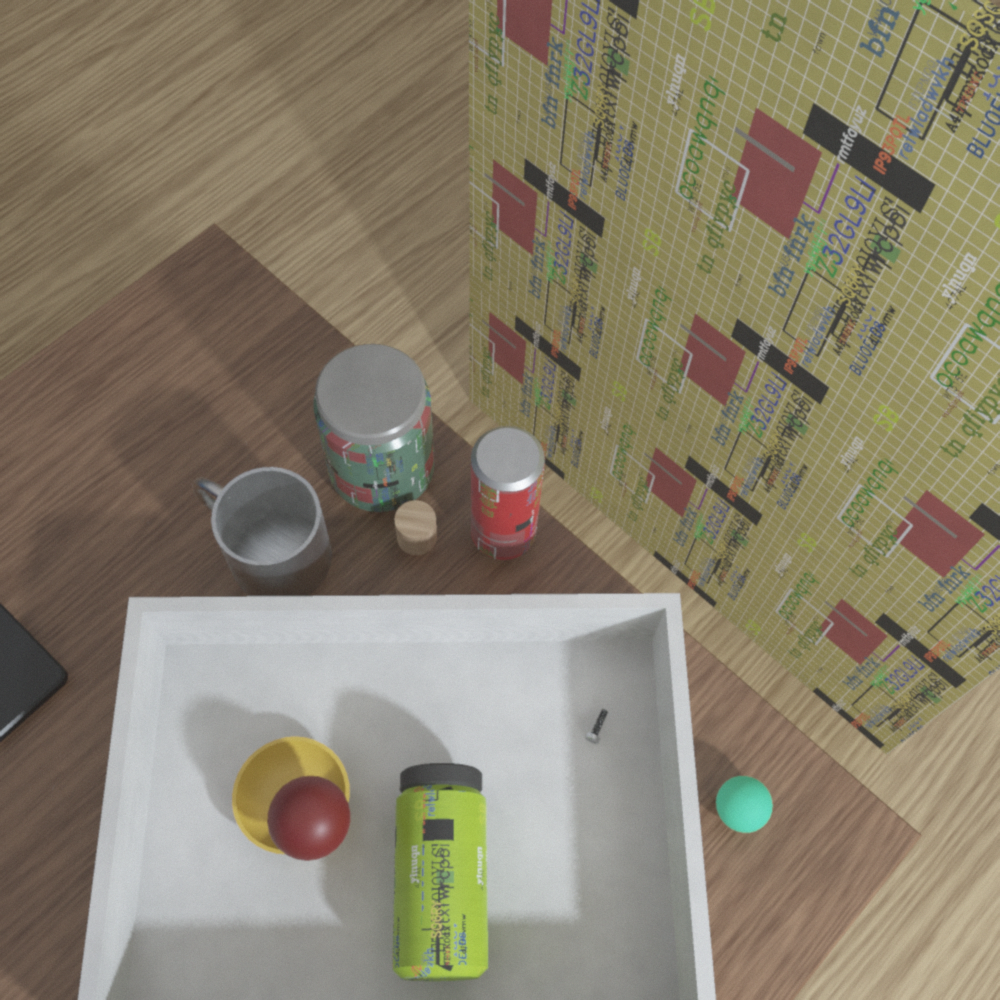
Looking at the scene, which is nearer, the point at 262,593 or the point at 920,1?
the point at 920,1

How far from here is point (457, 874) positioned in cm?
78.9

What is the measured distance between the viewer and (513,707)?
903 mm

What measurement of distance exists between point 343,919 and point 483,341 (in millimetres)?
1023

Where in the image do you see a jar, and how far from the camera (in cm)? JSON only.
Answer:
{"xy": [375, 426], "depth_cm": 86.5}

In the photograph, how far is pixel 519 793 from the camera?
874 millimetres

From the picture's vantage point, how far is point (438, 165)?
2.10 m

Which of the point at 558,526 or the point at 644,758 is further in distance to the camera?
the point at 558,526

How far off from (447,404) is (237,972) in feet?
3.87

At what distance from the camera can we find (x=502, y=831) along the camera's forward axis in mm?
862

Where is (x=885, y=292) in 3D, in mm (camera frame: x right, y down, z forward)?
(337, -182, 1038)

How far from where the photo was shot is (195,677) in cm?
90.7

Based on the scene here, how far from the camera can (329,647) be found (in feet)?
3.02

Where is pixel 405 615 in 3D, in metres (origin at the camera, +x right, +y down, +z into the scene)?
(-0.069, 0.085, 0.869)

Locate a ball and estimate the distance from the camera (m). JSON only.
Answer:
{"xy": [308, 818], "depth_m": 0.790}

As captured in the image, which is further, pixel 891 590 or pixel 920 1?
pixel 891 590

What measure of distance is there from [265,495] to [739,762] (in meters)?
0.42

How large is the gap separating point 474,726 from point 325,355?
1.170 feet

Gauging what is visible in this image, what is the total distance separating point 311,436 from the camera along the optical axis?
1.00 metres
